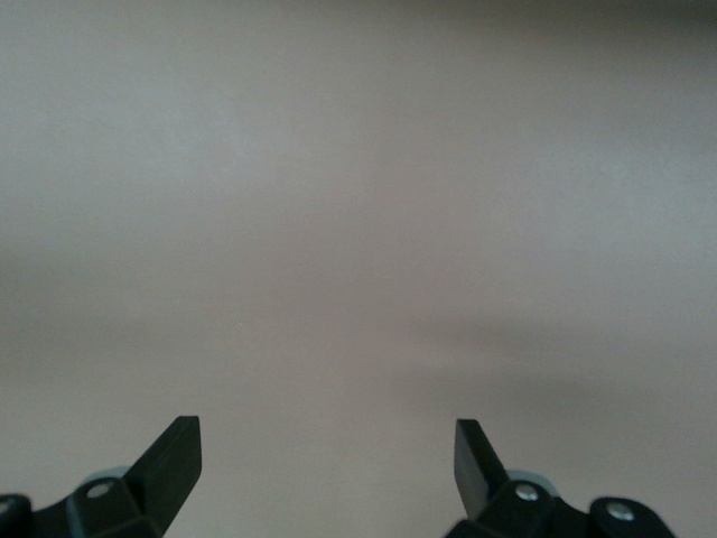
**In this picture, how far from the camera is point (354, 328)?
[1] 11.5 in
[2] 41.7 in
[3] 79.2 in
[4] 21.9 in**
4

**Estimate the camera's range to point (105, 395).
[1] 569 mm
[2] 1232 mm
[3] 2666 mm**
1

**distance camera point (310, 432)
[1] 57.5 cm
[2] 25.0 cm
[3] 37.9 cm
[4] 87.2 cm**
1

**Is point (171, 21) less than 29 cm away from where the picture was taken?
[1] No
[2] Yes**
1

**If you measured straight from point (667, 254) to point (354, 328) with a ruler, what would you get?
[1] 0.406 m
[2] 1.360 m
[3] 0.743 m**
1

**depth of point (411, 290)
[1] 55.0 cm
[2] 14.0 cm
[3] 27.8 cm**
1

